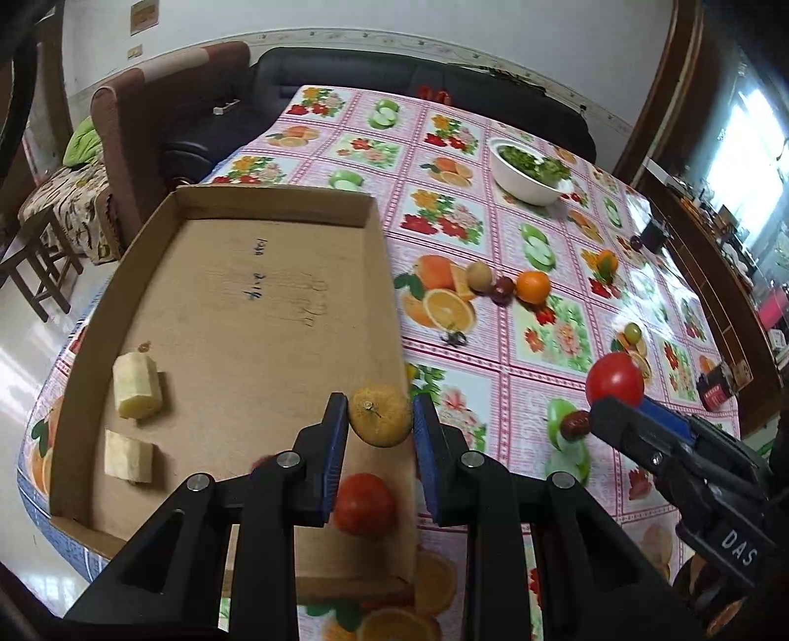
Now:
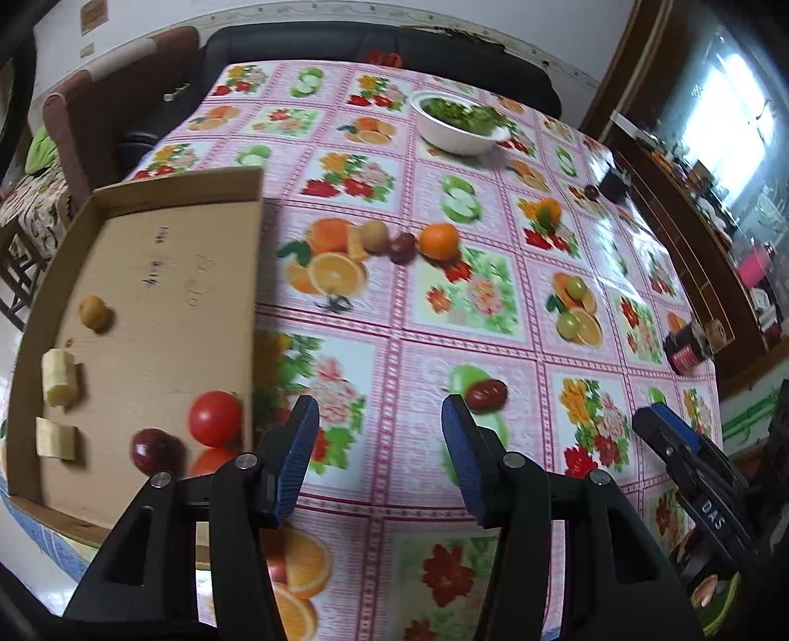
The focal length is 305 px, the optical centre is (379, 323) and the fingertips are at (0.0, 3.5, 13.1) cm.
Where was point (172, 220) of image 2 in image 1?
[269, 233]
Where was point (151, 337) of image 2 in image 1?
[260, 354]
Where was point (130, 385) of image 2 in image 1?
[232, 403]
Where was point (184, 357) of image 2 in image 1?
[304, 379]
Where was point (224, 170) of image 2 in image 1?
[330, 191]
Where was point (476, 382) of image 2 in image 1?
[567, 413]
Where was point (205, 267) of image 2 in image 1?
[317, 287]
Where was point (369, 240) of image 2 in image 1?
[475, 280]
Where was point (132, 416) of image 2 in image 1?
[235, 438]
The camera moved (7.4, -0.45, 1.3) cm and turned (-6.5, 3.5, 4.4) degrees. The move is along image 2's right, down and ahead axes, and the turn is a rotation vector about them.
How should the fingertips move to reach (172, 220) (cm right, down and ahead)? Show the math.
Match in image 1: (269, 233)
Lens distortion: too large to triangulate
Depth ≈ 22.9 cm
Right of the camera ≈ -19.7 cm
Down from the camera ≈ -9.9 cm
From the fingertips = (right, down, depth) − fingertips = (-19.7, -9.9, 22.9) − (0.0, 3.5, 13.1) = (-19.7, -13.4, 9.8) cm
If I closed now, would that point be between the fingertips? no
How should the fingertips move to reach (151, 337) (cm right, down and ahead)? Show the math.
Match in image 1: (260, 354)
Lens distortion: too large to triangulate
Depth ≈ 17.2 cm
Right of the camera ≈ -16.2 cm
Down from the camera ≈ 1.0 cm
From the fingertips = (right, down, depth) − fingertips = (-16.2, 1.0, 17.2) − (0.0, 3.5, 13.1) = (-16.2, -2.5, 4.1) cm
If I closed now, would that point be between the fingertips? no
